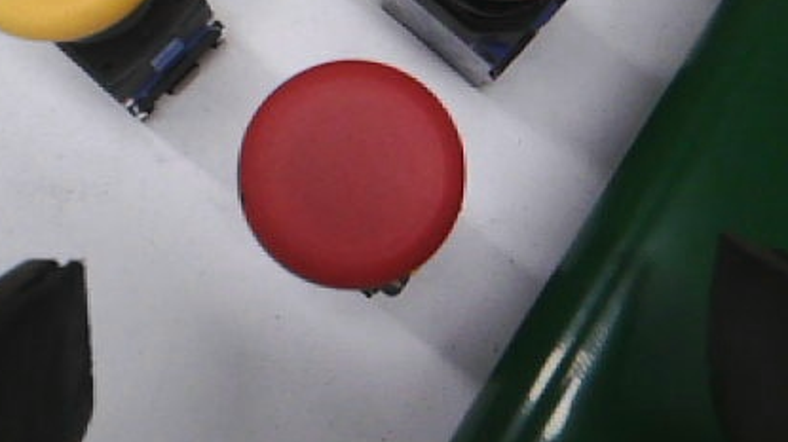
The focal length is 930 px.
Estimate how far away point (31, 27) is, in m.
0.158
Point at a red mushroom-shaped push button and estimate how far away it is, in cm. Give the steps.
Location: (352, 152)
Edge pixels: (352, 61), (352, 287)
Apparent size = 287 - 61 = 226 px
Physical size ≈ 3.8 cm
Depth = focal length · physical size / apparent size = 930 · 3.8 / 226 = 15.6 cm
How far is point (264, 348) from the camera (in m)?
0.220
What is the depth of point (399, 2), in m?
0.224
